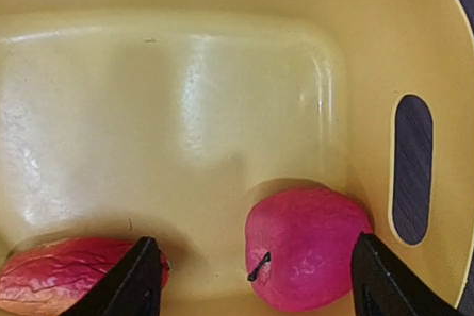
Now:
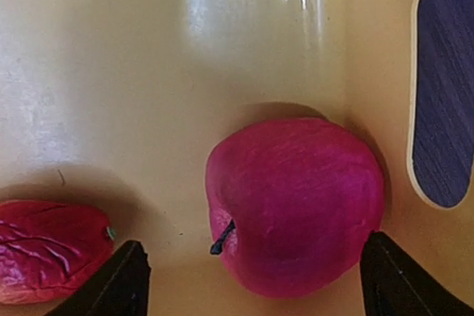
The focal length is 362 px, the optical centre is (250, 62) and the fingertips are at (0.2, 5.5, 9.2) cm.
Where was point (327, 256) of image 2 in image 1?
[332, 275]
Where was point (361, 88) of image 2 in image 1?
[357, 168]
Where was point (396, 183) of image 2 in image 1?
[380, 228]
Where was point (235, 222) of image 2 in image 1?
[271, 252]
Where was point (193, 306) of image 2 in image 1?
out of view
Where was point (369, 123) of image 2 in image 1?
[362, 191]
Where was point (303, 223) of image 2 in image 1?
[317, 250]
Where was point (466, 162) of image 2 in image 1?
[424, 213]
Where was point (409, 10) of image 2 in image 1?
[390, 116]
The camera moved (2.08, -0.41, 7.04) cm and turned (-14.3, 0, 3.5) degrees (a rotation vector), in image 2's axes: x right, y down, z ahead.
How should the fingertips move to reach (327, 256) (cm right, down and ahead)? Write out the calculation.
Match in image 1: (332, 275)
Lens distortion: too large to triangulate
Depth ≈ 11.3 cm
Right of the camera ≈ 2.7 cm
Down from the camera ≈ 6.9 cm
From the fingertips = (right, down, depth) − fingertips = (2.7, 6.9, 11.3) − (0.2, 5.5, 9.2) = (2.5, 1.4, 2.1) cm
Between the fingers? no
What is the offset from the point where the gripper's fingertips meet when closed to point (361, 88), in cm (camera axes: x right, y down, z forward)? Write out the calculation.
Match in image 1: (357, 168)
Lens distortion: too large to triangulate
Depth ≈ 15.5 cm
Right of the camera ≈ 4.9 cm
Down from the camera ≈ 1.2 cm
From the fingertips = (right, down, depth) − fingertips = (4.9, 1.2, 15.5) − (0.2, 5.5, 9.2) = (4.7, -4.3, 6.3) cm
Between the fingers? no
